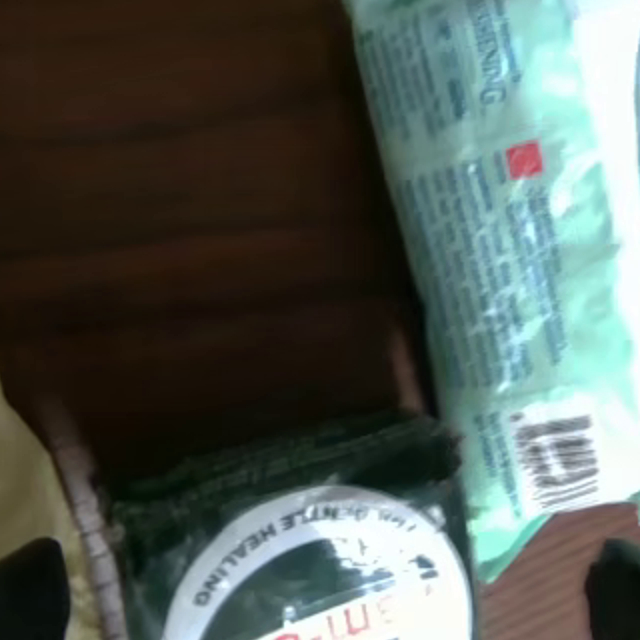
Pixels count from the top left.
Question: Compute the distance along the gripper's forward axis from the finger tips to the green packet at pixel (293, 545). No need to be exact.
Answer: The green packet at pixel (293, 545): 1 centimetre.

